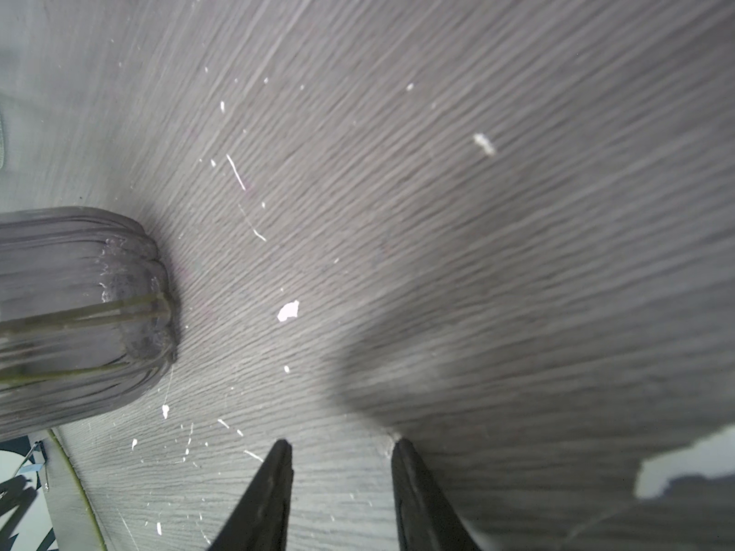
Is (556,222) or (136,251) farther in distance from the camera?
(136,251)

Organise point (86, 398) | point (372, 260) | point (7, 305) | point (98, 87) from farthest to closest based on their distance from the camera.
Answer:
point (98, 87) → point (86, 398) → point (7, 305) → point (372, 260)

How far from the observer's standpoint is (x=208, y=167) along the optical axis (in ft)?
0.425

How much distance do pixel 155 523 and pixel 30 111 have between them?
1.132 feet

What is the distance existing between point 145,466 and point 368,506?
20.5 cm

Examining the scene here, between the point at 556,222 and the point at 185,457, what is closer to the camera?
the point at 556,222

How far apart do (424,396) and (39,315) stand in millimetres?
162

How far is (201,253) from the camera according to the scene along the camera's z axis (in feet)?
0.461

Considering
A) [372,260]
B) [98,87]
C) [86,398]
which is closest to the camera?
[372,260]

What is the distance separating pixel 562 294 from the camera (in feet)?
0.228

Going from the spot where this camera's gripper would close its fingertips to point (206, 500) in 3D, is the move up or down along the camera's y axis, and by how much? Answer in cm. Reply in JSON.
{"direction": "down", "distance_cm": 7.0}

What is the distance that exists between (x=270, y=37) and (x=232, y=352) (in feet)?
0.388

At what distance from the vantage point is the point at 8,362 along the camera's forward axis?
11.6 cm

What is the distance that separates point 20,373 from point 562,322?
19.7 centimetres

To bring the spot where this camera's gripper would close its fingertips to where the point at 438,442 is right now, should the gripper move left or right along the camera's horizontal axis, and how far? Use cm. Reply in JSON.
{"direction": "right", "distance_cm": 2.7}

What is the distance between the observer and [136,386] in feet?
0.500

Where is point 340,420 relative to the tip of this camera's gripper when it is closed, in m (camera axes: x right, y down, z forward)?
(-0.002, -0.003, 0.015)

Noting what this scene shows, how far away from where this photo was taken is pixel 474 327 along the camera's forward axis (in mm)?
80

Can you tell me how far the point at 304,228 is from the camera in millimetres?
106

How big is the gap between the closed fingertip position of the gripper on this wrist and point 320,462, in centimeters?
3.0

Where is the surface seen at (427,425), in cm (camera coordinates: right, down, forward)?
(1.7, 4.1, 9.1)

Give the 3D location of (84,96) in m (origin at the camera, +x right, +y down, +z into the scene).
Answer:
(-0.185, -0.110, 0.189)

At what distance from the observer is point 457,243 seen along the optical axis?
0.080 metres

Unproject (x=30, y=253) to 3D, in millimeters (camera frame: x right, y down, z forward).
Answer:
(-147, -9, 124)

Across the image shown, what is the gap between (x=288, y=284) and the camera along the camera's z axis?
0.113 metres

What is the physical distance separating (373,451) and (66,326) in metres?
0.143

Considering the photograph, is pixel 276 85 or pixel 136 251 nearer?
pixel 276 85
